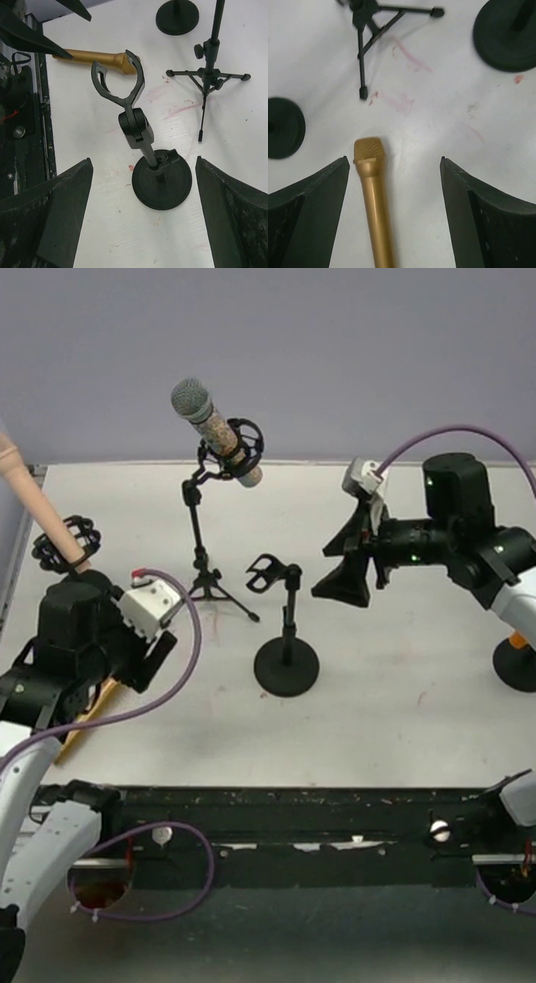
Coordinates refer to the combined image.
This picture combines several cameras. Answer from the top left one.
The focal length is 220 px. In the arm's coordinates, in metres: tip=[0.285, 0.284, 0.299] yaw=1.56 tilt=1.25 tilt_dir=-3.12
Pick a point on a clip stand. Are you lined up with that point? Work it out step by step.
Clip stand: pixel (161, 178)
Spot straight below the gripper: (167, 200)
Error right in the image ≈ -0.008 m
Error up in the image ≈ 0.037 m
Image right, in the arm's axes = (cos(yaw), sin(yaw)) = (cos(1.56), sin(1.56)) = (0.011, 1.000)
Image up, in the arm's axes = (-sin(yaw), cos(yaw)) = (-1.000, 0.011)
Move = error right · image right + error up · image up = -0.008 · (0.011, 1.000) + 0.037 · (-1.000, 0.011) = (-0.037, -0.008) m
New position = tip + move = (0.285, 0.284) + (-0.037, -0.008) = (0.248, 0.276) m
Length of the move = √((-0.037)² + (-0.008)²) = 0.038 m
Lined up (within 0.02 m)? 0.038 ≥ 0.02, so no
